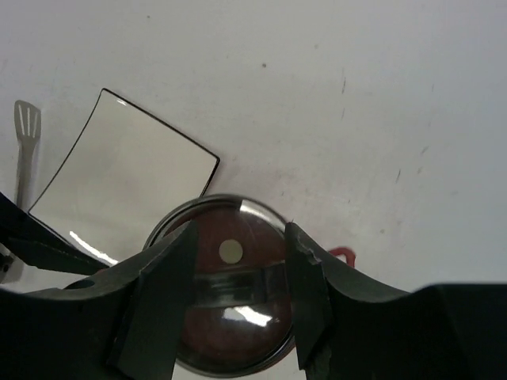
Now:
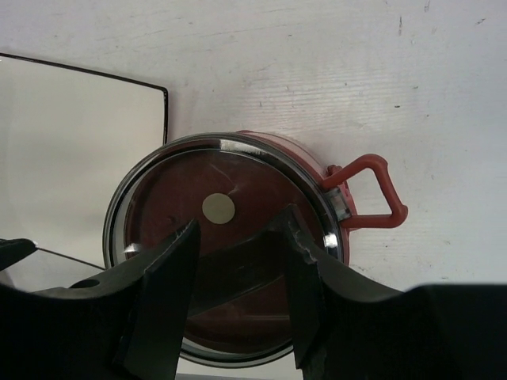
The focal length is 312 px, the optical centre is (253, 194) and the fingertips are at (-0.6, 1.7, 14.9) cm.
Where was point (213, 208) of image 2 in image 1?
[227, 250]
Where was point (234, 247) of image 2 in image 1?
[238, 274]
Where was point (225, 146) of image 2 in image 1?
[245, 205]
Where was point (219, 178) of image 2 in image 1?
[236, 229]
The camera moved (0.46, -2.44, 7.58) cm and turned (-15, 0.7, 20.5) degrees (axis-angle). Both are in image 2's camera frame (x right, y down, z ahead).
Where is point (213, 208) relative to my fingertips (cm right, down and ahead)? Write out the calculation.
In image 1: (227, 250)
Lens distortion: small
Corrected for the turn = (227, 250) rotated by (15, -0.7, -20.5) degrees = (230, 176)
Parallax in y = 176 - 208 = -32 px
Pixels from centre = 176 - 194 = -18 px
Depth = (focal length * move down - pixels from centre * move ahead) / parallax = (312 * (-2.44) - (-18) * 7.58) / (-32) = (-761.28 - (-136.44)) / (-32) = -624.84 / (-32) = 19.5 cm
Right of the camera = (x - centre x) * depth / focal length = (213 - 253) * 19.5 / 312 = -2.5 cm
Down from the camera = (y - centre y) * depth / focal length = (208 - 194) * 19.5 / 312 = 0.9 cm
From the fingertips = (right, down, depth) - fingertips = (-2.5, 0.9, 19.5) - (-0.6, 1.7, 14.9) = (-1.9, -0.8, 4.6) cm
Would the fingertips close on that exact spot? no
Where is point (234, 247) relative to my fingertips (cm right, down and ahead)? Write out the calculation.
In image 1: (238, 274)
Lens distortion: small
Corrected for the turn = (238, 274) rotated by (15, -0.7, -20.5) degrees = (249, 193)
Parallax in y = 193 - 247 = -54 px
Pixels from centre = 193 - 194 = -1 px
Depth = (focal length * move down - pixels from centre * move ahead) / parallax = (312 * (-2.44) - (-1) * 7.58) / (-54) = (-761.28 - (-7.58)) / (-54) = -753.7 / (-54) = 14.0 cm
Right of the camera = (x - centre x) * depth / focal length = (234 - 253) * 14.0 / 312 = -0.9 cm
Down from the camera = (y - centre y) * depth / focal length = (247 - 194) * 14.0 / 312 = 2.4 cm
From the fingertips = (right, down, depth) - fingertips = (-0.9, 2.4, 14.0) - (-0.6, 1.7, 14.9) = (-0.3, 0.7, -0.9) cm
Would the fingertips close on that exact spot? yes
